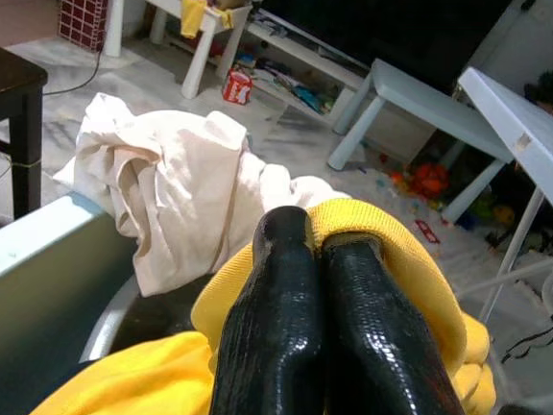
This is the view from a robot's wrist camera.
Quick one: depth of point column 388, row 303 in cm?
Approx. 6.1 cm
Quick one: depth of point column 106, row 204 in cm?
Approx. 27.4 cm
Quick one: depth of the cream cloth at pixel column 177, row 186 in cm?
Approx. 29.6 cm
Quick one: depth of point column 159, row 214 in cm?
Approx. 29.3 cm
